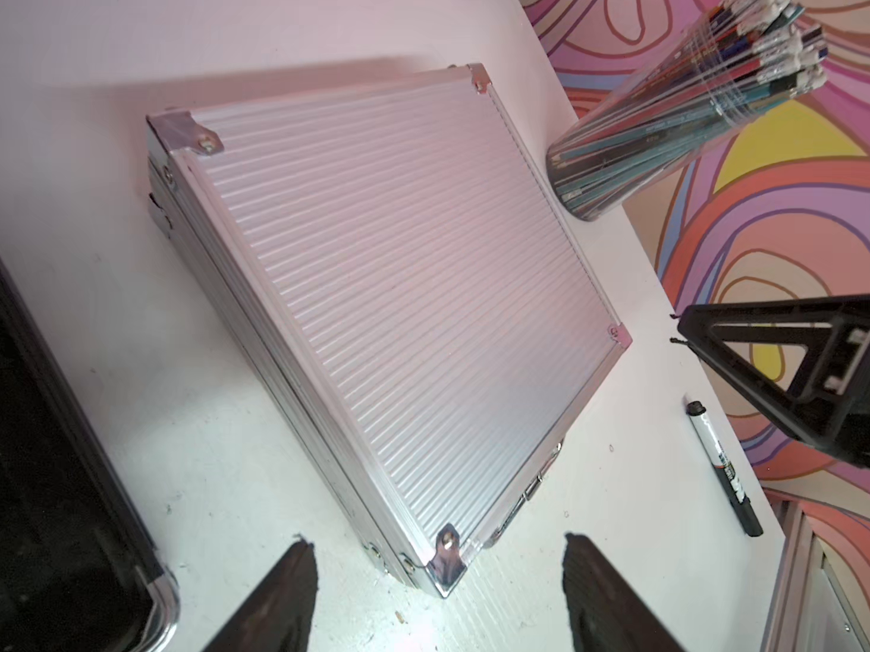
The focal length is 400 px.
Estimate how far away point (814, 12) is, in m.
0.341
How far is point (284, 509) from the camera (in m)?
0.191
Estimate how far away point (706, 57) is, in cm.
27.5
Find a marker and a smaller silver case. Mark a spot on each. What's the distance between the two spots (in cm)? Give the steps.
Marker: pixel (739, 500), depth ≈ 40.5 cm
Smaller silver case: pixel (358, 213), depth ≈ 18.4 cm
Gap across the image ≈ 40.4 cm
Depth gap = 40.5 - 18.4 = 22.1 cm
Straight-line distance = √(gap across the image² + depth gap²) = √(40.4² + 22.1²) = 46.0 cm
